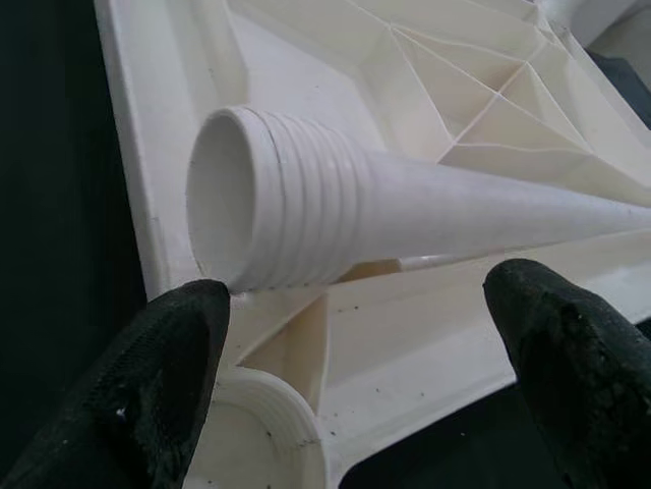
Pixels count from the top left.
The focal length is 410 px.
Input: Checking: how far is the spot at <588, 312> from my camera right now? Give it in mm.
Output: 67 mm
Input: Has the spot at <208, 301> got more than 60 mm of space between it and the camera?
Output: Yes
Input: Guess how far the spot at <140, 361> is from the lens. Give it in mm.
Output: 63 mm
Input: please estimate depth for the spot at <72, 392>
Give it in mm.
Output: 61 mm
